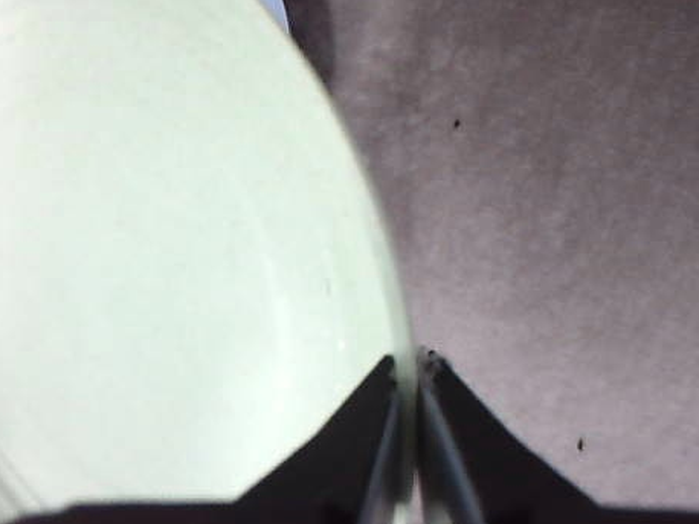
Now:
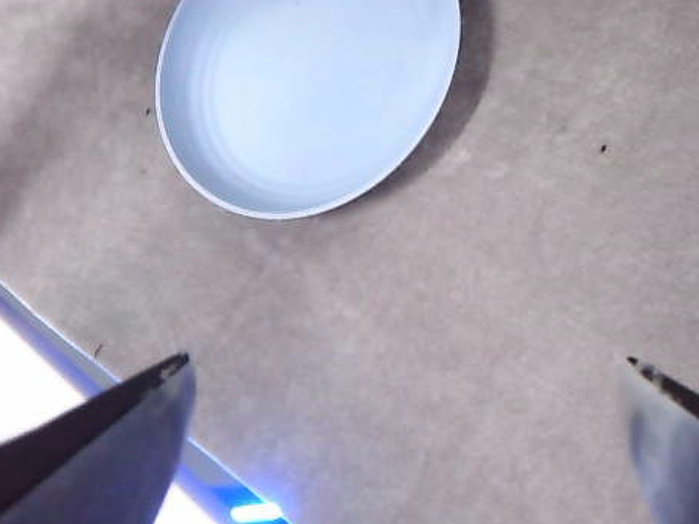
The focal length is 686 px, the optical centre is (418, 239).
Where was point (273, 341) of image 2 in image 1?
hidden
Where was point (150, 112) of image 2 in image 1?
hidden
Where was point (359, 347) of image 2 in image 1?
hidden
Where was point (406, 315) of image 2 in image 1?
hidden
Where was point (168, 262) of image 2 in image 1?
hidden
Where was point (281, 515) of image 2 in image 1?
out of view
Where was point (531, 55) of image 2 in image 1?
[372, 35]
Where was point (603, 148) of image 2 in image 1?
[457, 124]
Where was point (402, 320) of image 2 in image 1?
hidden
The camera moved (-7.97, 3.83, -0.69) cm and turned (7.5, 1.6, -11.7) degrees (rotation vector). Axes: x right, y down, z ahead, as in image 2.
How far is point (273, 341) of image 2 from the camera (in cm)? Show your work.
In image 1: hidden, so can't triangulate
Depth ≈ 39.9 cm
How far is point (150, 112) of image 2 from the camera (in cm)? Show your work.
In image 1: hidden, so can't triangulate
Depth ≈ 46.6 cm
